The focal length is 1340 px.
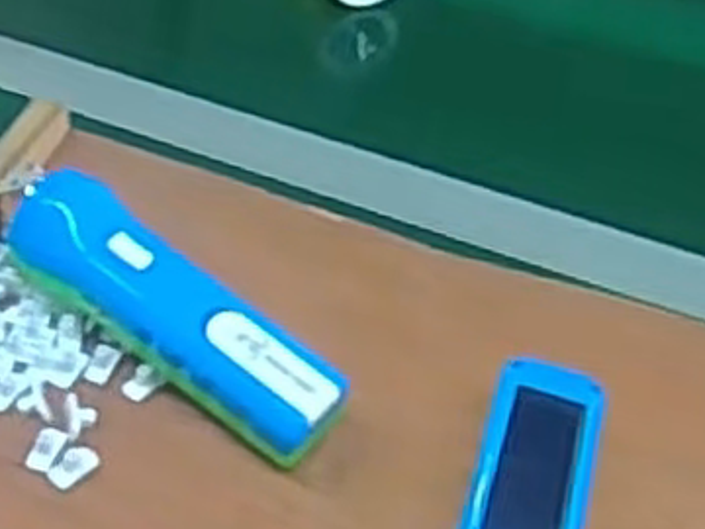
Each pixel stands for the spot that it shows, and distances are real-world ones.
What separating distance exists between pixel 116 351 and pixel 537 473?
18.0 centimetres

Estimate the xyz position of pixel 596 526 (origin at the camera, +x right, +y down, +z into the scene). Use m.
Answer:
(0.091, 0.099, 0.551)

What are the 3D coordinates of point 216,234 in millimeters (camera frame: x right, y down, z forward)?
(-66, -15, 650)

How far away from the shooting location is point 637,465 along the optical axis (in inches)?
22.66

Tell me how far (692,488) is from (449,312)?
0.128 m

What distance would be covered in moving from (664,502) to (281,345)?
6.34 inches

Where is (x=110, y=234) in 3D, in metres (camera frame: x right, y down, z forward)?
(-0.103, -0.012, 0.564)

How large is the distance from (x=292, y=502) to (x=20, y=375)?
12.7cm

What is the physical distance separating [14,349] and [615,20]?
2.080ft

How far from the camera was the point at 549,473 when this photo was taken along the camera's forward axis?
1.720 feet

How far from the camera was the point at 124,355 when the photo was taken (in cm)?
57.6

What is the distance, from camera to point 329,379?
545mm

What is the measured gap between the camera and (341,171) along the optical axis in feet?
2.335

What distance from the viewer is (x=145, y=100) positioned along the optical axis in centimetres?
73.3

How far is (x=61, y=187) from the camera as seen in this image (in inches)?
22.53

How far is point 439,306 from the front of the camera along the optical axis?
2.095ft

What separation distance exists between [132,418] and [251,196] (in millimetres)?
163

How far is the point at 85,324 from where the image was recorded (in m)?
0.581
